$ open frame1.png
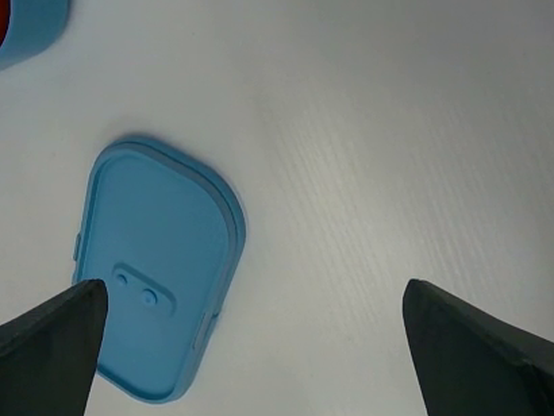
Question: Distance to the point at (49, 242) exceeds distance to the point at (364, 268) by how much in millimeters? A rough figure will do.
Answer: 87

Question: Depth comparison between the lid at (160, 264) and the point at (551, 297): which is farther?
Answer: lid at (160, 264)

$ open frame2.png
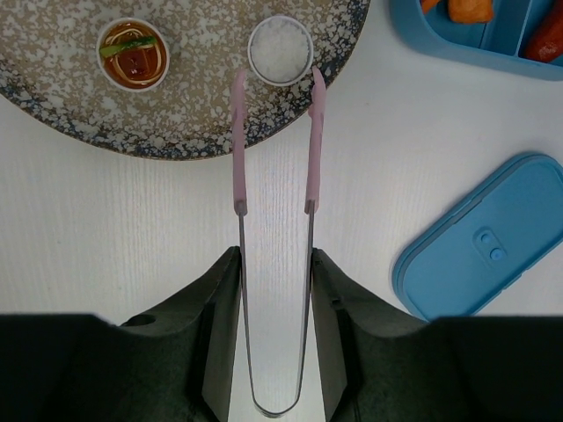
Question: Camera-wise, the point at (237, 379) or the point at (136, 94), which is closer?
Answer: point at (136, 94)

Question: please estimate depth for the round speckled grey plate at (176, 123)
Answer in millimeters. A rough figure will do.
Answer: 240

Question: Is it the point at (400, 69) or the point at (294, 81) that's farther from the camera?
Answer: point at (400, 69)

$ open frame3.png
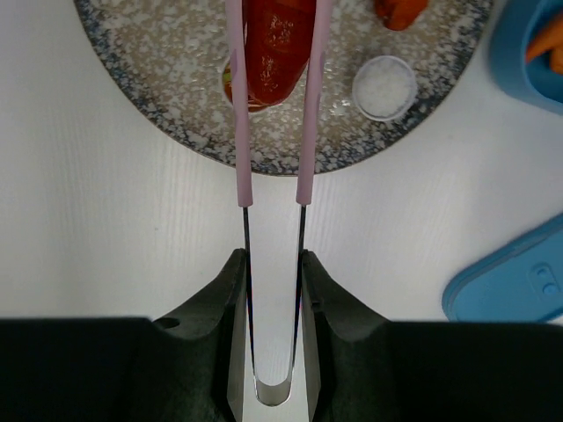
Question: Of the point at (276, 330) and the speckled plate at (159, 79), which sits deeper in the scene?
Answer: point at (276, 330)

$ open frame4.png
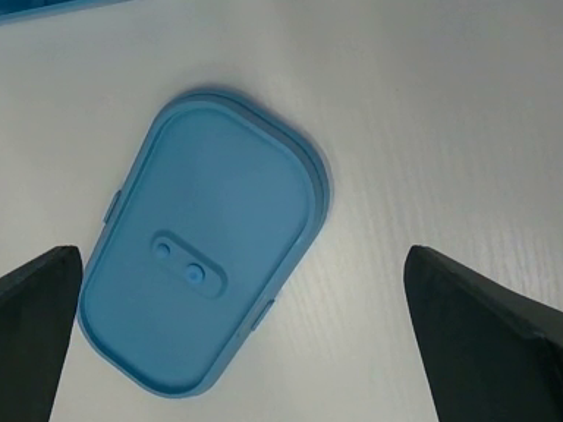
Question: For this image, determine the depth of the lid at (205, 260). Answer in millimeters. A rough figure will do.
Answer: 306

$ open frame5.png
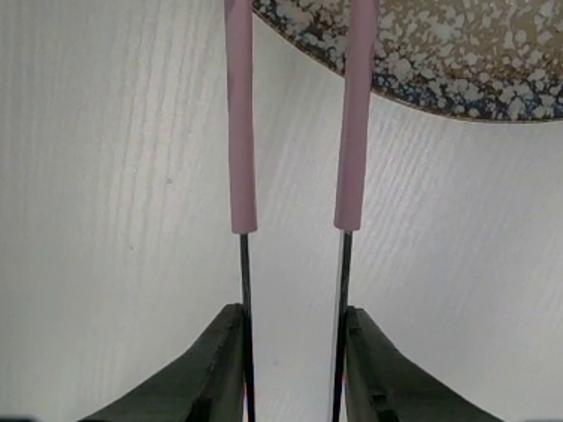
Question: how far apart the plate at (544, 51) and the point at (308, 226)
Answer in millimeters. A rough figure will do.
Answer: 121

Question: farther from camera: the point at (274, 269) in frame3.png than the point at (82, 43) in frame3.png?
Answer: Yes

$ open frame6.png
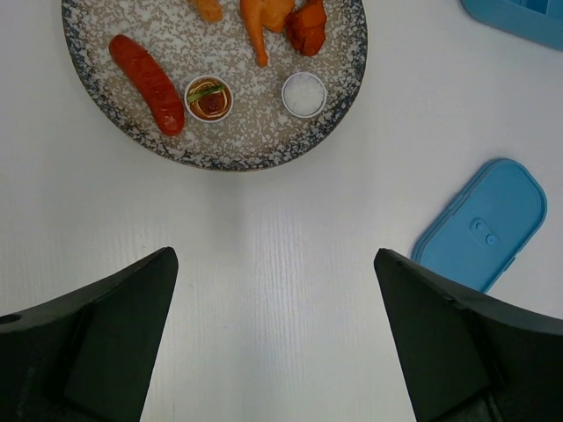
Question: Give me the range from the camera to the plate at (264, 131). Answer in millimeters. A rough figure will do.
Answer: 333

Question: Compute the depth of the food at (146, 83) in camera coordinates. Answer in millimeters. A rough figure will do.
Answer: 288

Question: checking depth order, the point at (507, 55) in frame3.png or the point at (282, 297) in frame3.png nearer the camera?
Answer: point at (507, 55) in frame3.png

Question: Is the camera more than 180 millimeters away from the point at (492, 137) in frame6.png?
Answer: Yes

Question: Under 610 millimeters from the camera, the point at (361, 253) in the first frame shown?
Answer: Yes

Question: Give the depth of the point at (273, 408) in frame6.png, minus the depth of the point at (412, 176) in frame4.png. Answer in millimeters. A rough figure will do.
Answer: 83

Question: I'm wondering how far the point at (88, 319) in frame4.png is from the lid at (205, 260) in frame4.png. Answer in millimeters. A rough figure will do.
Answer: 98

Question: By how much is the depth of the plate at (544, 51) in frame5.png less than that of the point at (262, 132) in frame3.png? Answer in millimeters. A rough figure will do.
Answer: 38

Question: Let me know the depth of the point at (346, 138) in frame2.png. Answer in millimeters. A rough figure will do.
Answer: 272

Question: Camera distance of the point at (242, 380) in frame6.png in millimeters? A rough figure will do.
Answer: 341

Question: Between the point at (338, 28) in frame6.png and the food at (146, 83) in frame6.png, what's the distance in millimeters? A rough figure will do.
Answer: 197

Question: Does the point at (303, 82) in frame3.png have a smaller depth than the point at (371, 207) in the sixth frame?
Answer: Yes

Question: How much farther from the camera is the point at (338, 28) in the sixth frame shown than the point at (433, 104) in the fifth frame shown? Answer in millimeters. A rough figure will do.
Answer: 123

